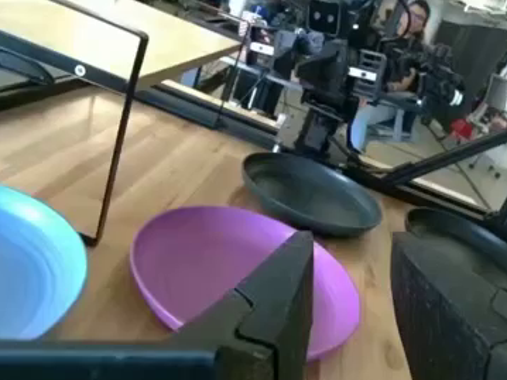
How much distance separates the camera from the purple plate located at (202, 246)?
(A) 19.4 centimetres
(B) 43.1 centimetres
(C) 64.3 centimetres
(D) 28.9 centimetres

B

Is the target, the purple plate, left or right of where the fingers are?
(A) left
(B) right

A

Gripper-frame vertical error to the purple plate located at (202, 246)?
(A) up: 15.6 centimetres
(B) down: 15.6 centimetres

B

